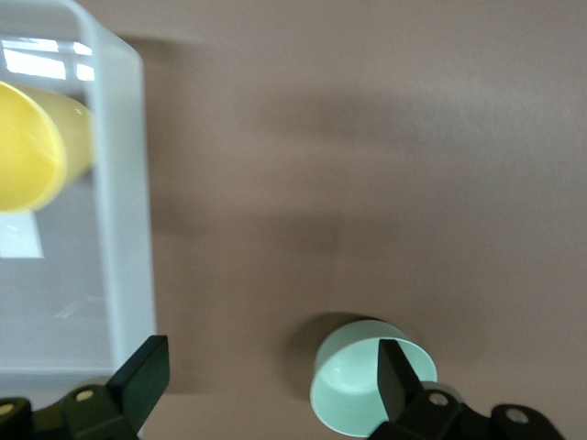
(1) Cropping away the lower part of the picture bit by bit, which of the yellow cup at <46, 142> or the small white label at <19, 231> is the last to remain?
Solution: the yellow cup
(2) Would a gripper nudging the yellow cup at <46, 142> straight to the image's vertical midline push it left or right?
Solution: right
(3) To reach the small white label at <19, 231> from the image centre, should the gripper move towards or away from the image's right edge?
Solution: away from
